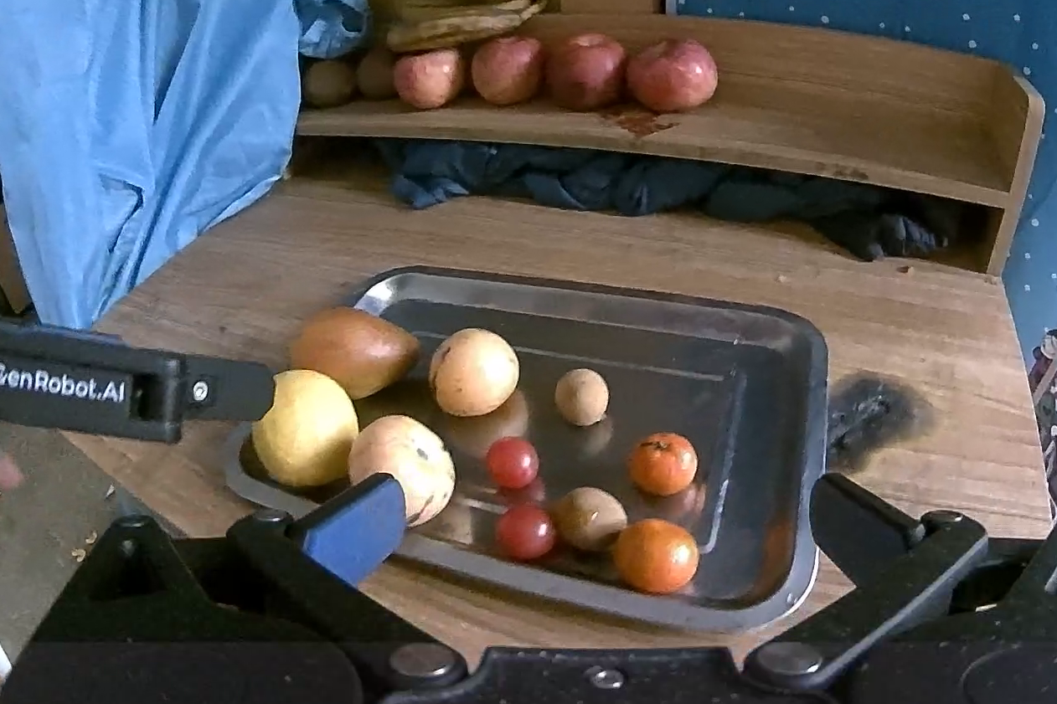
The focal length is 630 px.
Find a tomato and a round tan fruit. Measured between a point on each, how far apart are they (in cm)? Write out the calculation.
Tomato: pixel (513, 463), depth ≈ 27.8 cm
Round tan fruit: pixel (304, 437), depth ≈ 26.2 cm
Difference in the image plane ≈ 9.7 cm
Depth difference = 27.8 - 26.2 = 1.6 cm
Straight-line distance = √(difference in the image plane² + depth difference²) = √(9.7² + 1.6²) = 9.8 cm
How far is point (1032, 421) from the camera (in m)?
0.29
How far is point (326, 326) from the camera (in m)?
0.31
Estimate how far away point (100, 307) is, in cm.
42.4
